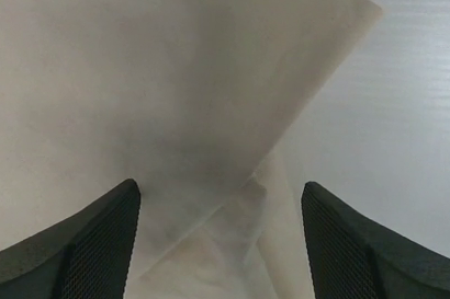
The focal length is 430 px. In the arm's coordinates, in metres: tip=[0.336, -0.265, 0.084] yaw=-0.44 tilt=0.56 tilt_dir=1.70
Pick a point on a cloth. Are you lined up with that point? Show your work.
Cloth: at (80, 32)
Where the gripper would land: (241, 167)
Gap right in the picture ≈ -0.065 m
Gap up in the picture ≈ 0.050 m
Picture right, in the arm's axes = (cos(yaw), sin(yaw)) = (cos(-0.44), sin(-0.44)) = (0.905, -0.426)
Picture up, in the arm's axes = (-sin(yaw), cos(yaw)) = (0.426, 0.905)
Move = gap right · picture right + gap up · picture up = -0.065 · (0.905, -0.426) + 0.050 · (0.426, 0.905) = (-0.038, 0.073) m
Goal = tip + move = (0.336, -0.265) + (-0.038, 0.073) = (0.298, -0.192) m
Length of the move = √((-0.038)² + 0.073²) = 0.082 m
Lined up (within 0.02 m)? 0.082 ≥ 0.02, so no
